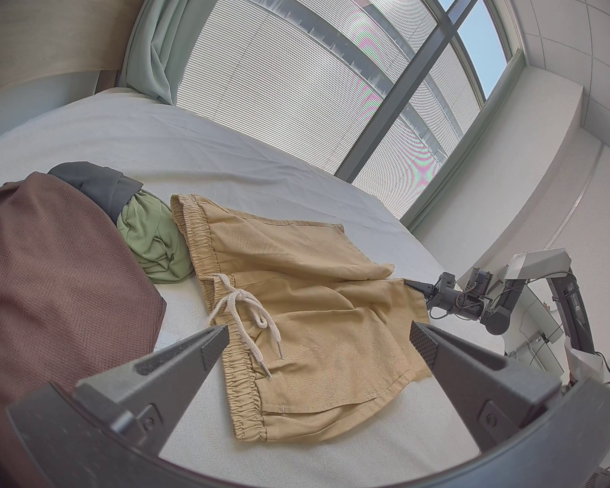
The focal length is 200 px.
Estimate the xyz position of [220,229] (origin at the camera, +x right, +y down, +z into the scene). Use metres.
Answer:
(-0.109, -0.018, 0.240)

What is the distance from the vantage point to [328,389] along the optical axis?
0.21 m

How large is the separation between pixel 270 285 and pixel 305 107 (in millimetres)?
1207

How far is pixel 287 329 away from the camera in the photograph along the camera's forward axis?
9.52 inches

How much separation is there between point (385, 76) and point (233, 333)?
1.69m

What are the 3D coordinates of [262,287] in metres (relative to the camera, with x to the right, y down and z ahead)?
(-0.057, 0.057, 0.254)

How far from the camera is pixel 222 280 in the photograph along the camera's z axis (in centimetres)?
21.6

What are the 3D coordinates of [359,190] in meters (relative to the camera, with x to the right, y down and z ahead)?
(0.430, -0.420, 1.460)

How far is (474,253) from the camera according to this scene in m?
1.49

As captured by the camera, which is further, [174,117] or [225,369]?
[174,117]

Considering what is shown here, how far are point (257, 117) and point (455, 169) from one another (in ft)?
6.27

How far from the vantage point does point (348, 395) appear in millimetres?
207

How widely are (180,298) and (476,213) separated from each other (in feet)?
7.38

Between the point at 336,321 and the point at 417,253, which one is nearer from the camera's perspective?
the point at 336,321

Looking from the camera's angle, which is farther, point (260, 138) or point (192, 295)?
point (260, 138)

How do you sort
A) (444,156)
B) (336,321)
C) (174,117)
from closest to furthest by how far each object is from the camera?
1. (336,321)
2. (174,117)
3. (444,156)

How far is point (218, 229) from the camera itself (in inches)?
9.37

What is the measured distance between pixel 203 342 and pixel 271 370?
0.513 feet

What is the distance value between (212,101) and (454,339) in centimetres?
126.3

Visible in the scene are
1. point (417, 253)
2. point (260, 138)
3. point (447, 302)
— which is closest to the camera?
point (447, 302)

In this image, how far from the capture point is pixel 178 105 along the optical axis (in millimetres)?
788

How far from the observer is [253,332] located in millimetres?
211

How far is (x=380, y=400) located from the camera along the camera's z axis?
0.22 m
